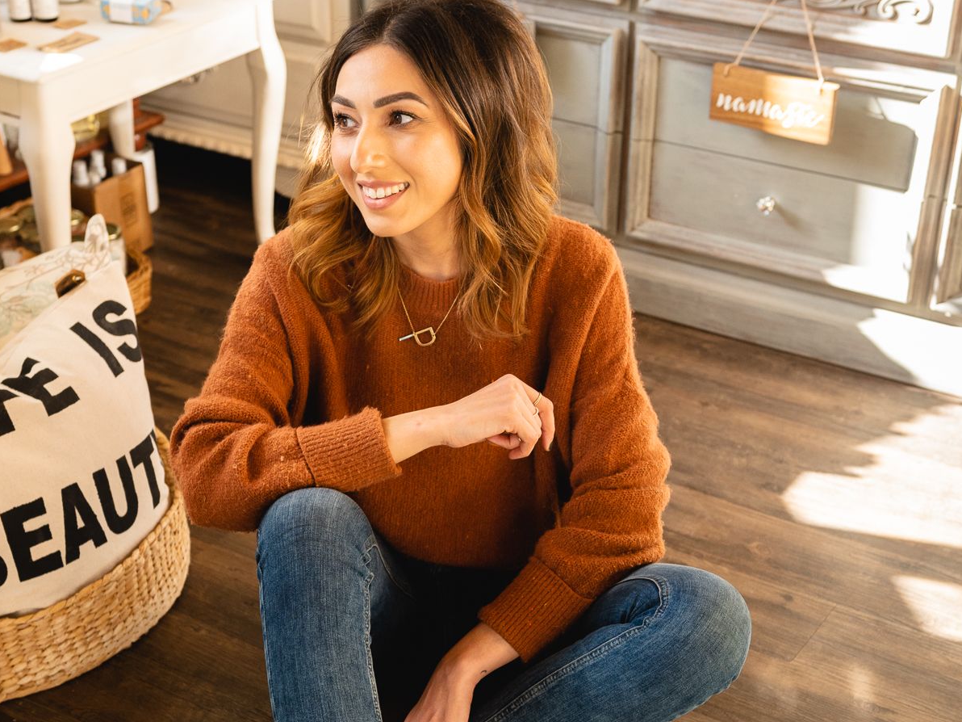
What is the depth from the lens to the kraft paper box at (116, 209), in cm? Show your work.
Edges: (127, 162), (127, 251)
Actual size across the view ≈ 17.6 cm
Size in the image = 251 − 162 = 89 px
Focal length ≈ 1510 px
Distance from the camera = focal length × actual size ÷ size in the image = 1510 × 17.6 ÷ 89 = 298.6 cm
